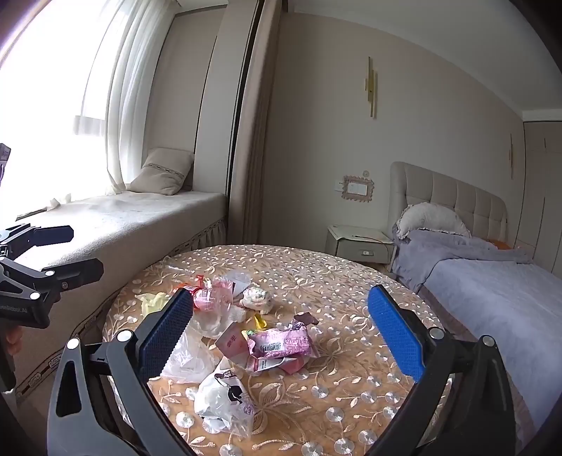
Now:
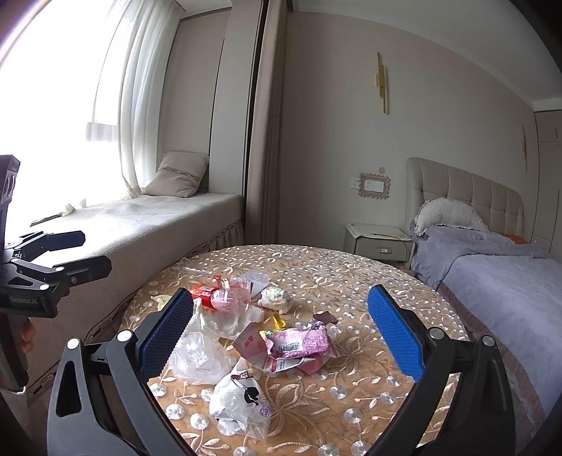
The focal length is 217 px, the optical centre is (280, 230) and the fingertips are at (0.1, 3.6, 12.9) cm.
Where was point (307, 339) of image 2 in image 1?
[288, 339]
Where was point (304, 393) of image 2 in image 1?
[286, 392]
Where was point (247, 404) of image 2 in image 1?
[231, 402]
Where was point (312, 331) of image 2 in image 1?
[293, 332]
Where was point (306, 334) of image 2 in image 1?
[287, 334]
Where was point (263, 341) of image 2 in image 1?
[245, 341]
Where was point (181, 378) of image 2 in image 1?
[166, 377]
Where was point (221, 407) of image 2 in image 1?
[206, 405]
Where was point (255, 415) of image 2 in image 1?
[239, 413]
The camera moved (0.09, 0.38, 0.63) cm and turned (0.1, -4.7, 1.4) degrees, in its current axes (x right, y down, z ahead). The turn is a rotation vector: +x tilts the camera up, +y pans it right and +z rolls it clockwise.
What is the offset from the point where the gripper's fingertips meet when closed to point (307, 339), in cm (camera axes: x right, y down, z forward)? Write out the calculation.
In image 1: (288, 339)
Lens distortion: small
Corrected for the turn = (288, 339) rotated by (-0.1, 4.7, -1.4) degrees = (309, 340)
Shift in x = 309 - 307 = 2 px, too small to triangulate
Estimated depth ~ 27.3 cm
Right of the camera ~ 3.7 cm
Down from the camera ~ 15.2 cm
From the fingertips = (right, down, depth) - fingertips = (3.7, 15.2, 27.3) - (0.1, 3.6, 12.9) = (3.6, 11.6, 14.4) cm
Would the fingertips close on that exact spot? no
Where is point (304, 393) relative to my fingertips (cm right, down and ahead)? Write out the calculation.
In image 1: (286, 392)
Lens distortion: too large to triangulate
Estimated depth ~ 22.9 cm
Right of the camera ~ 3.3 cm
Down from the camera ~ 22.0 cm
From the fingertips = (right, down, depth) - fingertips = (3.3, 22.0, 22.9) - (0.1, 3.6, 12.9) = (3.2, 18.4, 10.0) cm
Would the fingertips close on that exact spot? no
